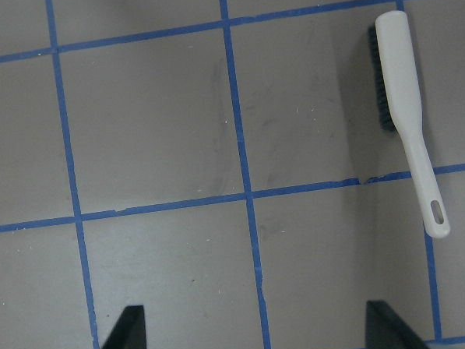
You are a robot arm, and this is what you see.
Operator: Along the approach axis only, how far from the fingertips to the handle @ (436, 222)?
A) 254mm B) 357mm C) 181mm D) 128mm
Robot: A
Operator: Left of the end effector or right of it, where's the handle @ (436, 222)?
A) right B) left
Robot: A
